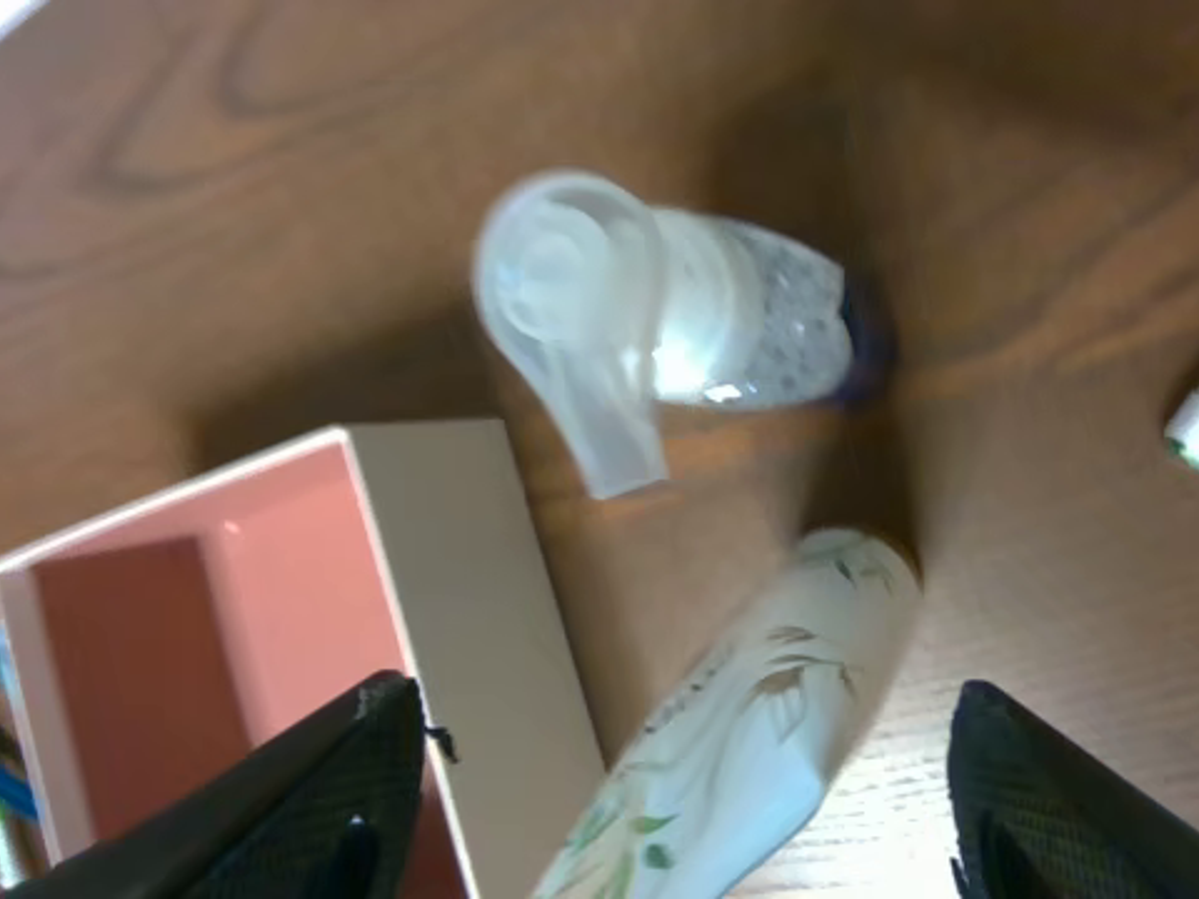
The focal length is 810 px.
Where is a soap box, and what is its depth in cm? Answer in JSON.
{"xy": [338, 563], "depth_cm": 36.6}
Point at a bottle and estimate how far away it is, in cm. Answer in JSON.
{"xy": [648, 303], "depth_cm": 13.6}
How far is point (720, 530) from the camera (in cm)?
30.2
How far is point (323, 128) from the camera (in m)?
0.36
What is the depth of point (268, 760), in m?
0.07
